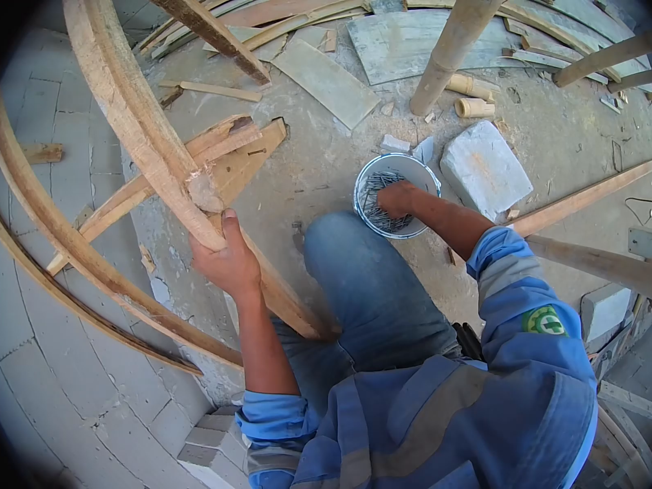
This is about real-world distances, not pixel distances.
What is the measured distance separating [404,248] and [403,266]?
233 millimetres

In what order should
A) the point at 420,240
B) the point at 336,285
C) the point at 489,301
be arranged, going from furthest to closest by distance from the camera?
the point at 420,240
the point at 336,285
the point at 489,301

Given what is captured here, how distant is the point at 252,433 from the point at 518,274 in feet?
1.354

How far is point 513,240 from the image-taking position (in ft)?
0.860

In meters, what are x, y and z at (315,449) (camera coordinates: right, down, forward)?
(-0.020, 0.256, 0.237)

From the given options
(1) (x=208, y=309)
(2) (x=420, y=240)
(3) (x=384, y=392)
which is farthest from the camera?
(1) (x=208, y=309)

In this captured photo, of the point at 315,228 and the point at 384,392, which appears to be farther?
the point at 315,228

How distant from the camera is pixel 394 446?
21.0 cm

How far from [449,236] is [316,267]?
27.3 cm

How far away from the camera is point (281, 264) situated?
761 millimetres

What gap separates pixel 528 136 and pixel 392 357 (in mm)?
819

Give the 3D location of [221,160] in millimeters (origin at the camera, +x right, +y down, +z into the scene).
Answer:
(-129, -103, 277)

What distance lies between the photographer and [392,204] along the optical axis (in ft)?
1.675

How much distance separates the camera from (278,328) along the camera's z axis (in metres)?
0.612

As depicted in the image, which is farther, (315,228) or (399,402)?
(315,228)

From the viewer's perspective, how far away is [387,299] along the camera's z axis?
438mm

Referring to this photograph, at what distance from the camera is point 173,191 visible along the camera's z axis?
255mm

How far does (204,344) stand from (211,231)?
18.63 inches

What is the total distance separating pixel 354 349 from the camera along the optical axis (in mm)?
463

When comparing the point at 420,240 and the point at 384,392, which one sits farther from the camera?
the point at 420,240

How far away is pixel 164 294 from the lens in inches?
33.24

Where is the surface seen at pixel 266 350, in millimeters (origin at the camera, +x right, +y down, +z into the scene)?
(-88, 151, 328)

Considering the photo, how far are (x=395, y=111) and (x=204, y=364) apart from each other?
1.190 m
